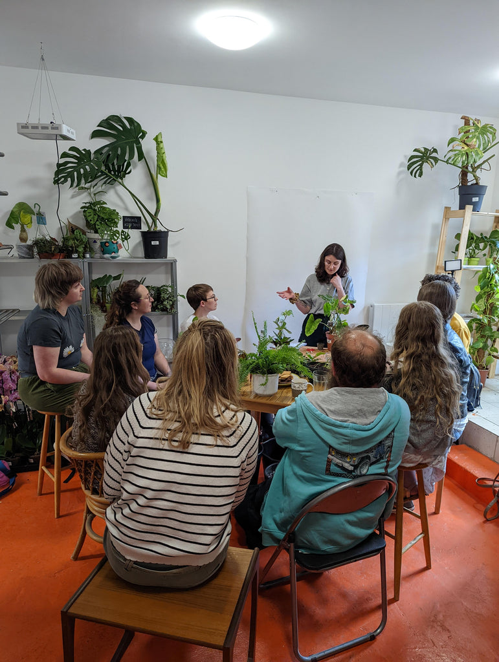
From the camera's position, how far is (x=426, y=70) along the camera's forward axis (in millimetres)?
3053

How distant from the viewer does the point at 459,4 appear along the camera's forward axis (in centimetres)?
216

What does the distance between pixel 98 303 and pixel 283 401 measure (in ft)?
6.82

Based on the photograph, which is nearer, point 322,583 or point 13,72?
point 322,583

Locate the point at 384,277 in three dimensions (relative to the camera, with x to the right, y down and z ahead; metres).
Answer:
(1.43, -0.57, 4.39)

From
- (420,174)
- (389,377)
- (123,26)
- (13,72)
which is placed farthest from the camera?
(420,174)

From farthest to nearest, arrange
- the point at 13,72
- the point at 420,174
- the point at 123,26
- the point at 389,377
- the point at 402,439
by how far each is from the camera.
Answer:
the point at 420,174 > the point at 13,72 > the point at 123,26 > the point at 389,377 > the point at 402,439

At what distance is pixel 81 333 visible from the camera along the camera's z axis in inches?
99.7

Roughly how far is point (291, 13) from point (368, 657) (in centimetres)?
306

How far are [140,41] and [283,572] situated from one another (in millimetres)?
3225

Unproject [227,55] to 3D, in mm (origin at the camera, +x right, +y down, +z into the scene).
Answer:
(-152, -1904, 2863)

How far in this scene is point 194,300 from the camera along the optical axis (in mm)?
3068

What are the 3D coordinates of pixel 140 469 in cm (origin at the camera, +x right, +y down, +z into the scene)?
(-31, 39, 117)

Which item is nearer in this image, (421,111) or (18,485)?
(18,485)

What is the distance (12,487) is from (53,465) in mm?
293

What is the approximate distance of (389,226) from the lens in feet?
14.1

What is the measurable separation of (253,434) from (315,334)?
235 cm

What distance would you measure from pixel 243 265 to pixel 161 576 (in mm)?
3112

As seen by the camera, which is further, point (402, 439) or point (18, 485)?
point (18, 485)

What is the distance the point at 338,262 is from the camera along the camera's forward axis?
3.53 m

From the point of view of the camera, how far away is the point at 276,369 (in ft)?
6.82

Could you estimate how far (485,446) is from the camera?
289 cm

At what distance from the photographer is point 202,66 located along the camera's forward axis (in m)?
3.09
